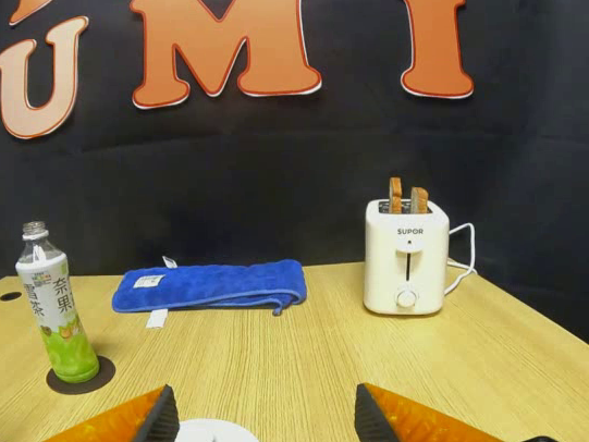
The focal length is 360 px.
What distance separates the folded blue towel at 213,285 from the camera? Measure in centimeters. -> 59.3 cm
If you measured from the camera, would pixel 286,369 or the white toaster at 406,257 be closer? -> pixel 286,369
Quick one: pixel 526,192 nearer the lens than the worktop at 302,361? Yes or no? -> no
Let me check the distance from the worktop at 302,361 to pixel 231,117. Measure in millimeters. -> 531 mm
